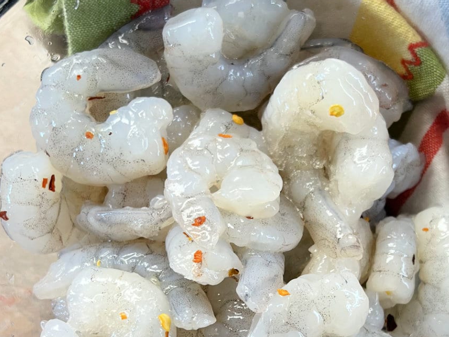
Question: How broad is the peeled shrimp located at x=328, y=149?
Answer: About 4 centimeters

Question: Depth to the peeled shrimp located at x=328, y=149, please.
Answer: About 35 centimeters

